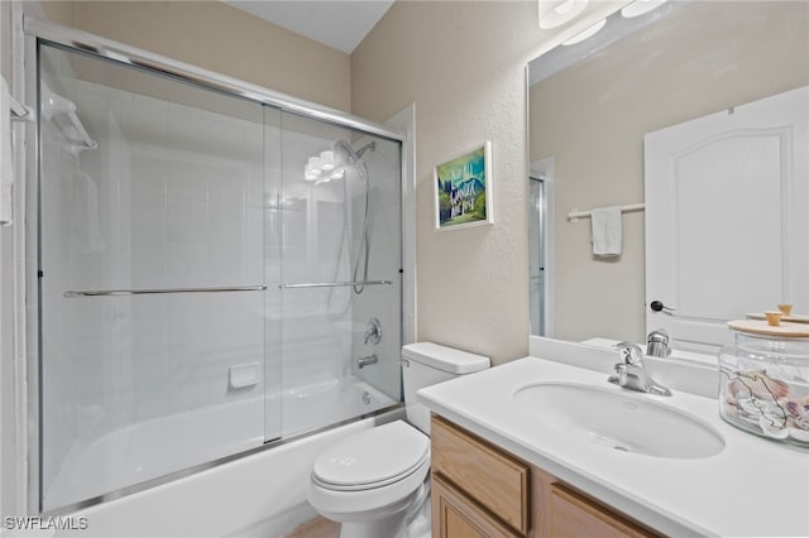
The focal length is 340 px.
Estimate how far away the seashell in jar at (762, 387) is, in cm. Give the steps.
Edges: (739, 372), (784, 397)
True span: about 10.0 cm
Span in pixels = sqrt((784 - 739)^2 + (397 - 372)^2) = 51 px
Distance from the camera = focal length * true span / span in pixels = 340 * 10.0 / 51 = 66.7 cm
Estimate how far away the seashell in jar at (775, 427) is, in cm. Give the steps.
Edges: (758, 424), (788, 431)
True span: about 5.5 cm
Span in pixels = sqrt((788 - 758)^2 + (431 - 424)^2) = 31 px
Distance from the camera = focal length * true span / span in pixels = 340 * 5.5 / 31 = 60.3 cm
